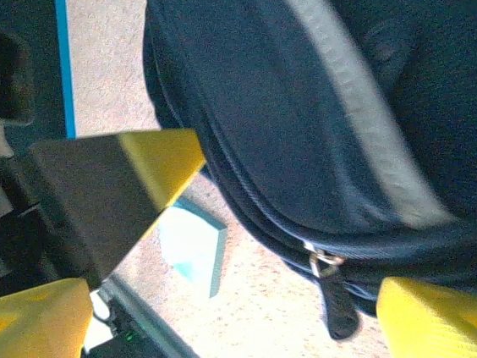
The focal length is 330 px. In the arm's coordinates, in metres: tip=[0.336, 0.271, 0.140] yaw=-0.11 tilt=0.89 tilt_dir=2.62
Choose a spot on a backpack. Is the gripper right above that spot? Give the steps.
Backpack: pixel (333, 88)
Going straight down, the gripper lands at: (316, 256)
Error right in the image ≈ 0.010 m
Error up in the image ≈ 0.057 m
Image right, in the arm's axes = (cos(yaw), sin(yaw)) = (cos(-0.11), sin(-0.11)) = (0.994, -0.110)
Image up, in the arm's axes = (-sin(yaw), cos(yaw)) = (0.110, 0.994)
Move = error right · image right + error up · image up = 0.010 · (0.994, -0.110) + 0.057 · (0.110, 0.994) = (0.016, 0.056) m
Target = tip + move = (0.336, 0.271) + (0.016, 0.056) = (0.352, 0.327) m
Distance to move = √(0.016² + 0.056²) = 0.058 m
Lined up (within 0.02 m)? 0.058 ≥ 0.02, so no
